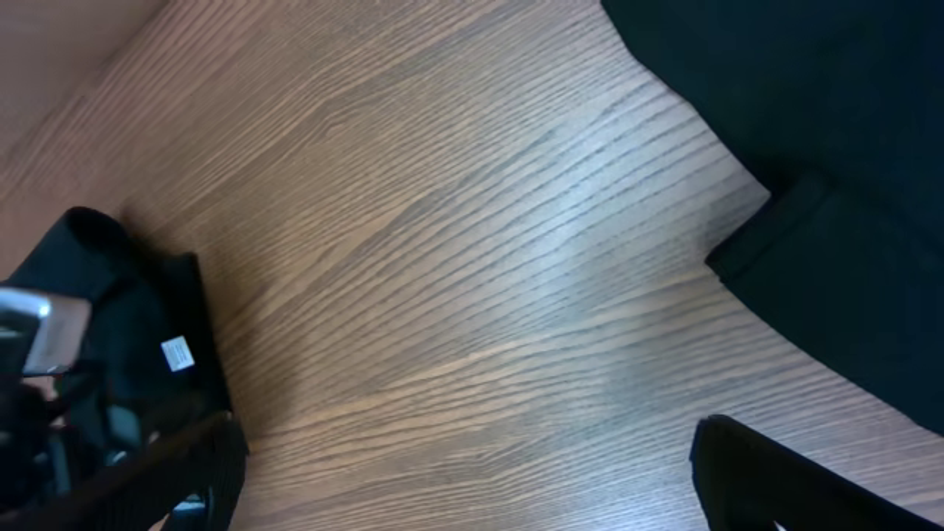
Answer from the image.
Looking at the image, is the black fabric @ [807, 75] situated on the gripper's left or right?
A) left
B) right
B
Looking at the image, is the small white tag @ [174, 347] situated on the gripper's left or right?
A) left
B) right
A
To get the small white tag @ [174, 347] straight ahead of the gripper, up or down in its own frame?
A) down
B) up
A
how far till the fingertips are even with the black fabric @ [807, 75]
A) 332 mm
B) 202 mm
B
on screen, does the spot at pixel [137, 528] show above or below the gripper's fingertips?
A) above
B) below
B
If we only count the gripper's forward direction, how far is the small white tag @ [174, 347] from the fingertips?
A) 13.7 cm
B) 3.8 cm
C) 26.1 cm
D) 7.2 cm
C
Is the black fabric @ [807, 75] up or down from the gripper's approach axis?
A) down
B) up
B
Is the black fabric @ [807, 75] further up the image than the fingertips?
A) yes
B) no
A
